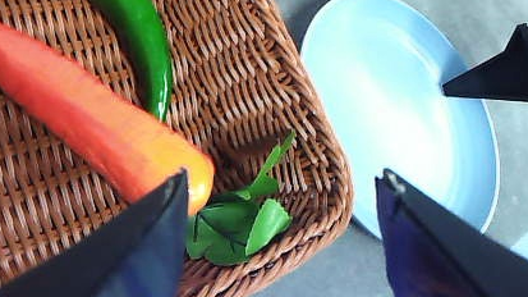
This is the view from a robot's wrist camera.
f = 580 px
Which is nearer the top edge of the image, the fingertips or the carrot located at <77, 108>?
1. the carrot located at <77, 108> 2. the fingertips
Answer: 1
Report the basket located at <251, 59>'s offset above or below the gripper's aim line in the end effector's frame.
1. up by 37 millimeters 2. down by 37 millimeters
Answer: 2
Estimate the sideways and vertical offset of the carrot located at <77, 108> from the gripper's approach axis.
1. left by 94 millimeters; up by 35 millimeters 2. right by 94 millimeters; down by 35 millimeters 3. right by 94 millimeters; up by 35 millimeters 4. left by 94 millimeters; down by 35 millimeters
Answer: 4
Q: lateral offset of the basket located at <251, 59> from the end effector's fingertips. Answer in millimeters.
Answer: Left by 20 millimeters
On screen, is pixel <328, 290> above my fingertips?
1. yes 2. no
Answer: 2
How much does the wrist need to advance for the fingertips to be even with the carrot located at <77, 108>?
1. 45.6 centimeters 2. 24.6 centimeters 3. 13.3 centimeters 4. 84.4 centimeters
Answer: 3
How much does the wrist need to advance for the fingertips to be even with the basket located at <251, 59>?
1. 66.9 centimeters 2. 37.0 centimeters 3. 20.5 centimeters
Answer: 3
